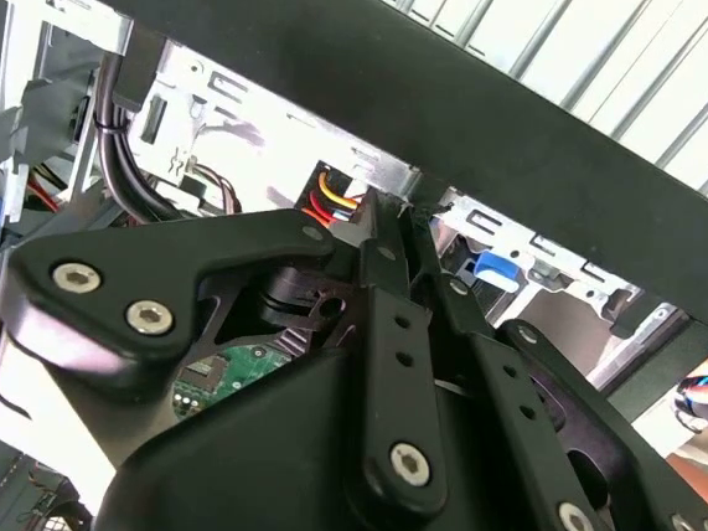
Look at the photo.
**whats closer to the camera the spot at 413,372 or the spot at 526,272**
spot at 413,372

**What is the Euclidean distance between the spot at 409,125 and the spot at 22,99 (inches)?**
4.9

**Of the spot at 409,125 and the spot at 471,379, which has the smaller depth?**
spot at 471,379

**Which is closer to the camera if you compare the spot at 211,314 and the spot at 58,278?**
spot at 58,278

